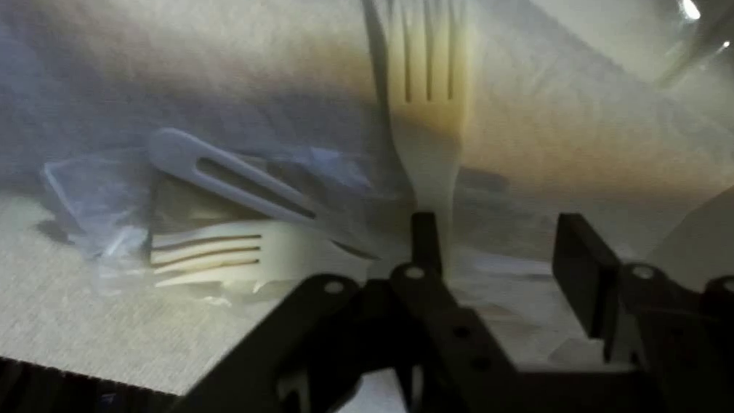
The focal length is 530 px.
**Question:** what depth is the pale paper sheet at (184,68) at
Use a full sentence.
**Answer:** In this image, the depth of the pale paper sheet at (184,68) is roughly 12.7 cm.

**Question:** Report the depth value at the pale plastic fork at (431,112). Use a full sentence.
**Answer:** Seen from the camera, the pale plastic fork at (431,112) lies at a depth of 13.9 cm.

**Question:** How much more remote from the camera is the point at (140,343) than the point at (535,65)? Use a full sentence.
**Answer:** Compared with the point at (535,65), the point at (140,343) is farther from the lens by 2.5 cm.

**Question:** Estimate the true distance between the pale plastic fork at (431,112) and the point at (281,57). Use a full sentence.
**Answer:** From the pale plastic fork at (431,112) to the point at (281,57) it is 4.0 cm.

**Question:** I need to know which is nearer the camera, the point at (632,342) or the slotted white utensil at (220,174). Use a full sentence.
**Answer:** The point at (632,342) and the slotted white utensil at (220,174) differ in depth, and the closer of them is the point at (632,342).

